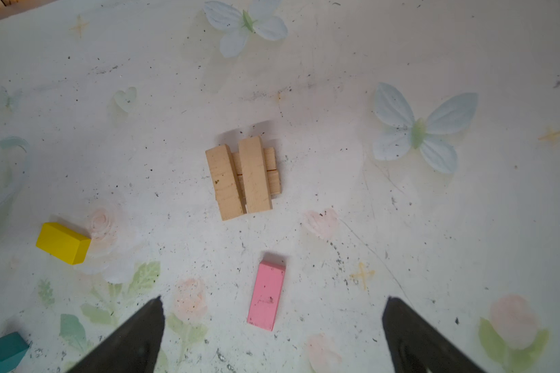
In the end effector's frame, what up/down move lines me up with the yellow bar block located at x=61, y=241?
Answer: 0.104 m down
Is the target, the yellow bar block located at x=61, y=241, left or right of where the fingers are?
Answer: Left
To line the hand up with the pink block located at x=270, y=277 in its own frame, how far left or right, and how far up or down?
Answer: 0.002 m left / 0.108 m down
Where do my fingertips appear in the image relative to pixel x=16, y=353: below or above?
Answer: Above
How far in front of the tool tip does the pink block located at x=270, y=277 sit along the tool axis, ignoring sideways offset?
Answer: 0.113 m
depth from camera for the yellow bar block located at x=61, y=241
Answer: 0.286 m
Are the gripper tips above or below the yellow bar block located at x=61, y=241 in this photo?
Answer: Below
